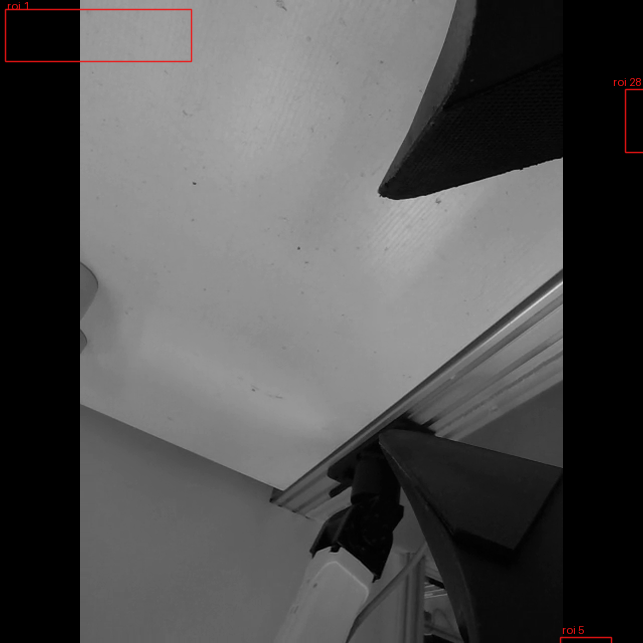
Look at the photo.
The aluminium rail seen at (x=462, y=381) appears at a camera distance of 41.9 cm.
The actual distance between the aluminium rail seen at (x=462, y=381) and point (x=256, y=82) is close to 33.5 cm.
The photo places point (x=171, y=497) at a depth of 66.2 cm.
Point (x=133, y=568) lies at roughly 58.2 cm from the camera.
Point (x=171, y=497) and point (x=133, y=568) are 10.8 cm apart.
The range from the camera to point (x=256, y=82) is 26.4 cm.
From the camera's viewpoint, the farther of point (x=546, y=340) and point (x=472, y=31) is point (x=546, y=340).
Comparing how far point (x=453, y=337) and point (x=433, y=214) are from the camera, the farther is point (x=453, y=337).
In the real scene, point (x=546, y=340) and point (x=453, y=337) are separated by 8.1 cm, point to point.
